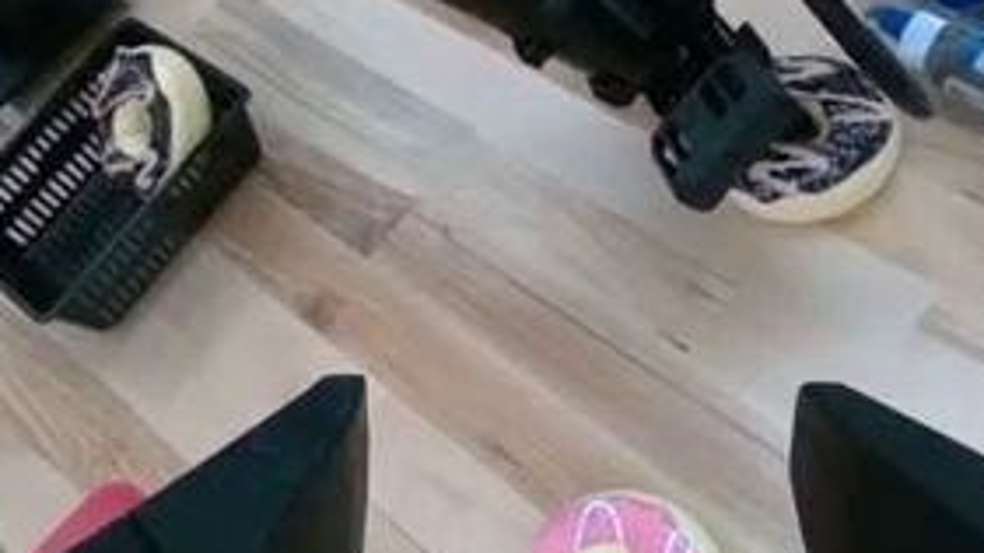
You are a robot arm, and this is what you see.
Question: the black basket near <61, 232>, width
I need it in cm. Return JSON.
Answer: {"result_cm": 11.0}

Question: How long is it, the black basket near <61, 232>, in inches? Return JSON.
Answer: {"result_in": 6.3}

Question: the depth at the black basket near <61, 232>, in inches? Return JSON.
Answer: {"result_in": 24.6}

